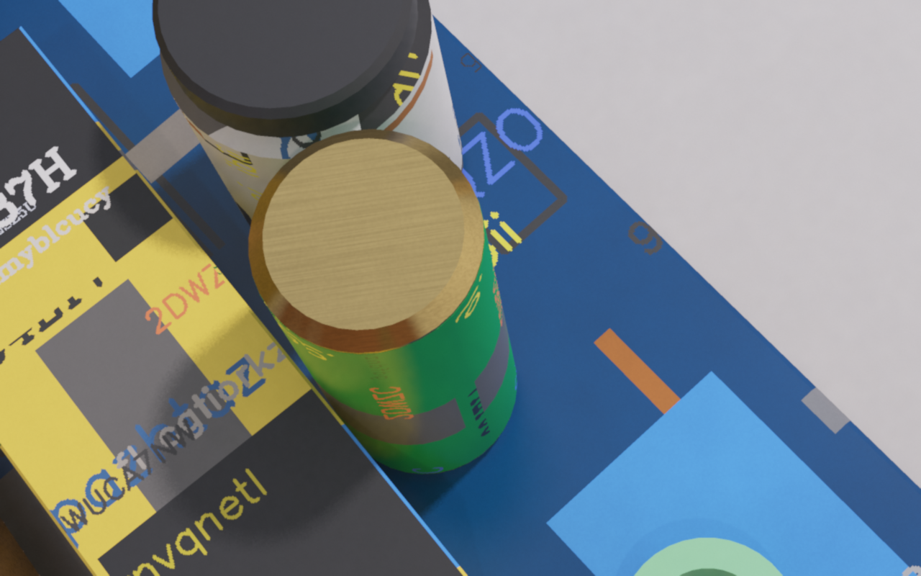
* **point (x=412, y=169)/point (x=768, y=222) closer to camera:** Point (x=412, y=169).
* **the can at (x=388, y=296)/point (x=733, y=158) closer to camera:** The can at (x=388, y=296).
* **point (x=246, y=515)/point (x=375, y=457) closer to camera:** Point (x=246, y=515).
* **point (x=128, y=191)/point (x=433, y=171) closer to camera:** Point (x=433, y=171).
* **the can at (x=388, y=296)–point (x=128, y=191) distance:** 109 millimeters.
